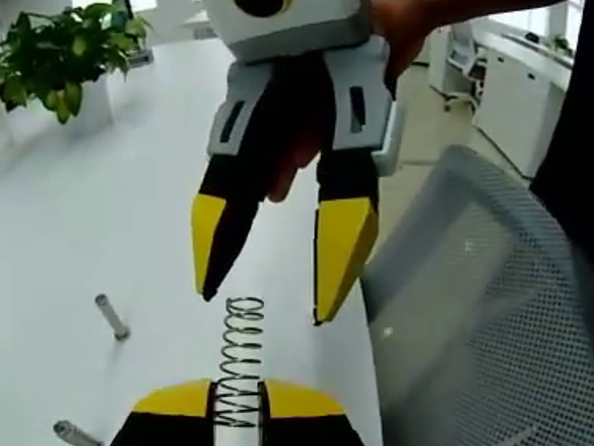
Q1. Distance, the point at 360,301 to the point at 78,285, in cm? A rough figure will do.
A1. 31cm

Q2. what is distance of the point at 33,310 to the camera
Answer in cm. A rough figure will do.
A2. 28cm

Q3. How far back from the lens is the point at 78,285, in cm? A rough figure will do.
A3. 32cm

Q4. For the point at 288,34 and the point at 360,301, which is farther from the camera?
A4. the point at 360,301

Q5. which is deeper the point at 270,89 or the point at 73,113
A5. the point at 73,113

